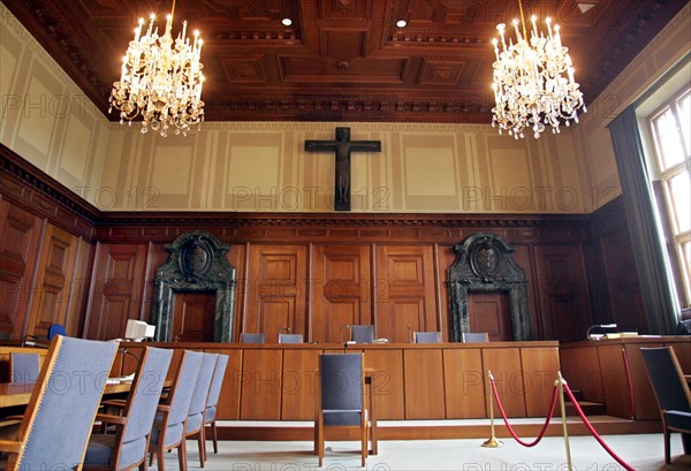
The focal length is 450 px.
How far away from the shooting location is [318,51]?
7.56m

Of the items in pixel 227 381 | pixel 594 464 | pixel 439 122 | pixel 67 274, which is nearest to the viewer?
pixel 594 464

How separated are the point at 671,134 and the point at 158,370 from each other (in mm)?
7585

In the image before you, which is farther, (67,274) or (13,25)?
(67,274)

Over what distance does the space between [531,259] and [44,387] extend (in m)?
8.15

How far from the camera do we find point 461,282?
8.10 m

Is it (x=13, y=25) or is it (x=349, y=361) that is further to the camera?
(x=13, y=25)

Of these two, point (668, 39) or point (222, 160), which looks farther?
point (222, 160)

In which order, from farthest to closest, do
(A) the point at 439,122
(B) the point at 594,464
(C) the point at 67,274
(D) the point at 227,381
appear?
(A) the point at 439,122 > (C) the point at 67,274 > (D) the point at 227,381 > (B) the point at 594,464

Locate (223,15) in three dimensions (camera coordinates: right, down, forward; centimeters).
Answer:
(-186, -336, 682)

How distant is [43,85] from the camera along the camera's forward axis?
6801 mm

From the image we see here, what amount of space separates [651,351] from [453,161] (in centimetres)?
571

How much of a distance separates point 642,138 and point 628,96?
0.76m

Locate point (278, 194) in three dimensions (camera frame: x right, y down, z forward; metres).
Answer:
(-1.30, -0.80, 8.60)

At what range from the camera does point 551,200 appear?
869 centimetres

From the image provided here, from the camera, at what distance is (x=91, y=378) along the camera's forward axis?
1898 millimetres

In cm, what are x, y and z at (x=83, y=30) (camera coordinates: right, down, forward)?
(-402, -315, 686)

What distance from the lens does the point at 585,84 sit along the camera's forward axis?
8.01m

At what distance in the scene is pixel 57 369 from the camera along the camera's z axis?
166cm

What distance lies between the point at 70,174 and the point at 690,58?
31.0ft

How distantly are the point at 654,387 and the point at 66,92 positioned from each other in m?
8.94

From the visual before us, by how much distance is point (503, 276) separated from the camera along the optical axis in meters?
8.15

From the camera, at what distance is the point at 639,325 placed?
22.8ft
